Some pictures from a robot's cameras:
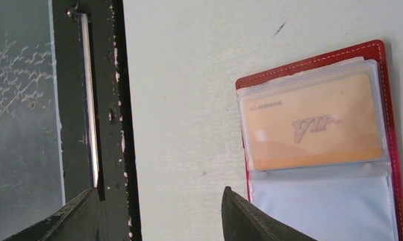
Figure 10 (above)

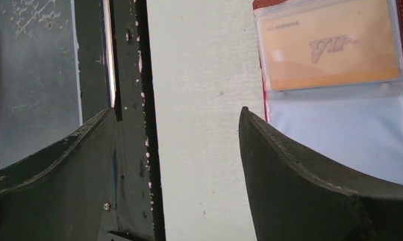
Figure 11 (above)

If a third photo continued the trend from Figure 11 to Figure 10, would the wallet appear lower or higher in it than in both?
lower

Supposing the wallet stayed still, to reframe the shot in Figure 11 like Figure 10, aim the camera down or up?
up

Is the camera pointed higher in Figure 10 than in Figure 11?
yes

